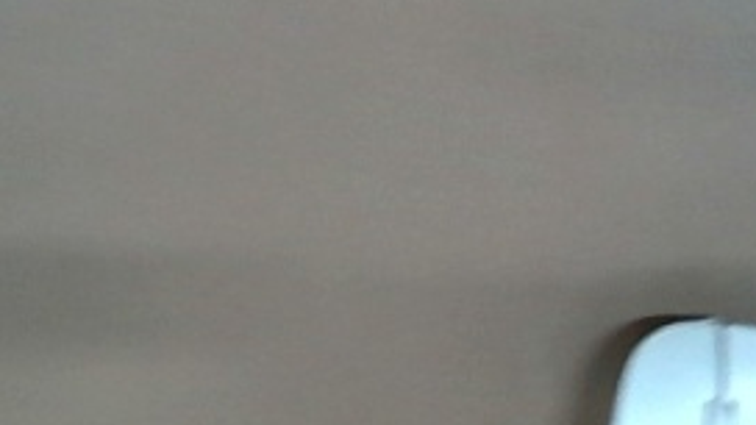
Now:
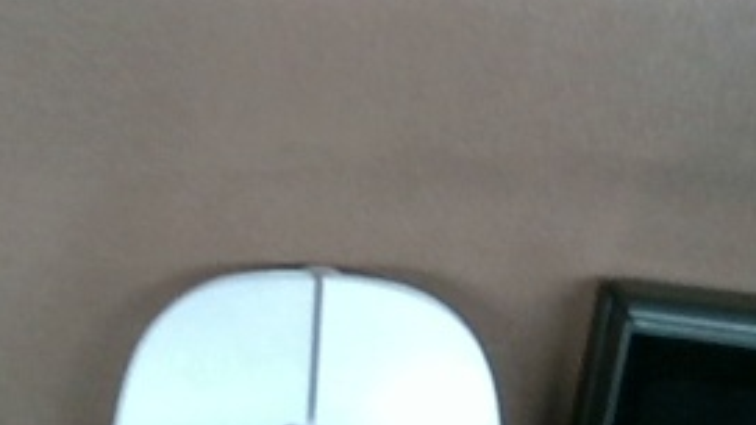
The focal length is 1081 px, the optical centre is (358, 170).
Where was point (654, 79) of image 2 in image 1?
out of view
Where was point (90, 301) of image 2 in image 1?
[588, 331]
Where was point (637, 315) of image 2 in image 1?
out of view
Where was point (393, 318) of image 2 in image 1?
out of view
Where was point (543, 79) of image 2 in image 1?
out of view
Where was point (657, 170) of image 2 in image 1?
out of view
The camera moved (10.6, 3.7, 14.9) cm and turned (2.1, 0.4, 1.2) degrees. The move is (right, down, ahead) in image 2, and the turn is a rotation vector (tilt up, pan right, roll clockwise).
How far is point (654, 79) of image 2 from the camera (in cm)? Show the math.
Same point in image 1: out of view, so can't triangulate
Depth ~ 16.0 cm
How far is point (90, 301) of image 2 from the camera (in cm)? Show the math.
Same point in image 1: (588, 331)
Lens distortion: small
Without the rotation = (588, 331) rotated by (-2.1, -0.4, -1.2) degrees = (585, 367)
Parallax in x = 585 - 90 = 495 px
Pixels from centre = 585 - 358 = 227 px
Depth = (focal length * move right - pixels from centre * move ahead) / parallax = (1081 * 10.6 - 227 * 14.9) / 495 = (11458.6 - 3382.3) / 495 = 8076.3 / 495 = 16.3 cm
